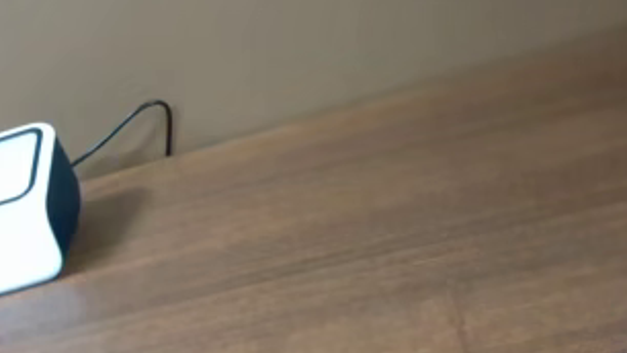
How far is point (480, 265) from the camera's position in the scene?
15.44 inches

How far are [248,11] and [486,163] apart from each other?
0.252 m

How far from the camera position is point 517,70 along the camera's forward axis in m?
0.597

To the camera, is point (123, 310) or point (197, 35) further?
point (197, 35)

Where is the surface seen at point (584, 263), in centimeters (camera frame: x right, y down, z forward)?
(14.7, 4.7, 37.1)

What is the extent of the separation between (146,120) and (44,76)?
10.3cm

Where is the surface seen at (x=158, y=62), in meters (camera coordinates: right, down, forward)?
(-0.145, -0.106, 0.608)

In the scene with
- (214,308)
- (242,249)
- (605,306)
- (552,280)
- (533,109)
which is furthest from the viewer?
(533,109)

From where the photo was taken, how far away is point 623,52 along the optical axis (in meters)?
0.571

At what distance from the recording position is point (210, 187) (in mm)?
567

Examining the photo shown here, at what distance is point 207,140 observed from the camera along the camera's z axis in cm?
65.1

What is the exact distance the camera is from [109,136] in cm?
64.2

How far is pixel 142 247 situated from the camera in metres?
0.514

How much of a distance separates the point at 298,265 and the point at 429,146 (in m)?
0.154

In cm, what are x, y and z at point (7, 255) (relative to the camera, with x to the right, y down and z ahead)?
(-23.2, 6.0, 49.3)

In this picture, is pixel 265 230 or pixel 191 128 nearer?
pixel 265 230

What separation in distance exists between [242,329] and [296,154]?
0.209 m

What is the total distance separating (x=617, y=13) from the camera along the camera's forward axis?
61.3cm

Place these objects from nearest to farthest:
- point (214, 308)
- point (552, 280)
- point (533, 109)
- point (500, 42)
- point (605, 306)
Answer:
point (605, 306), point (552, 280), point (214, 308), point (533, 109), point (500, 42)

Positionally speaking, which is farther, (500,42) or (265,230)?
(500,42)

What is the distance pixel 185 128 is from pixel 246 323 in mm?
287

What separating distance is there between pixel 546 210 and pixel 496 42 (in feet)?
0.814

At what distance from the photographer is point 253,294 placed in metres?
0.426
